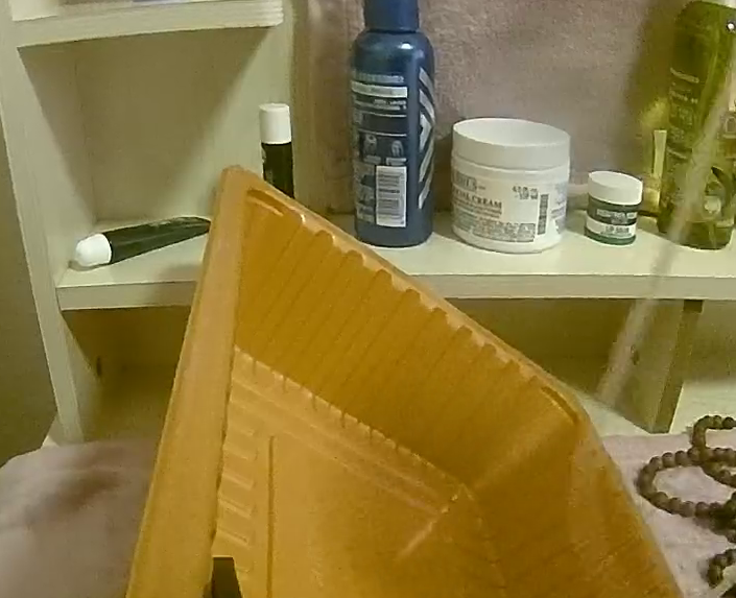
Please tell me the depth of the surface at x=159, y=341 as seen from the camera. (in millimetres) Measured from the camera, the surface at x=159, y=341 is 455 mm away.
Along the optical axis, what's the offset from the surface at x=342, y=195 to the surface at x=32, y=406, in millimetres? In this image, the surface at x=32, y=406 is behind the surface at x=342, y=195 by roughly 72 mm.
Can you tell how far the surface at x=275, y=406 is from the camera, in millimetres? Relative to the camera, the surface at x=275, y=406 sits at a depth of 316 mm.
